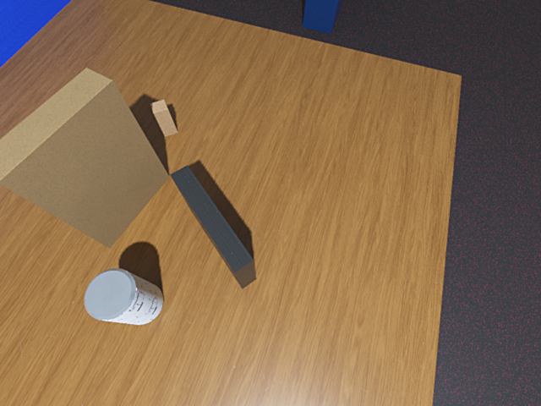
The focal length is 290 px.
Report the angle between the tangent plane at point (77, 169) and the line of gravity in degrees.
0
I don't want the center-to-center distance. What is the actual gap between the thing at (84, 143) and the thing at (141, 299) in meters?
0.090
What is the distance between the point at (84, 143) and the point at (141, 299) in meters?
0.220
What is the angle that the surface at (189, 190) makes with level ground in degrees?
0
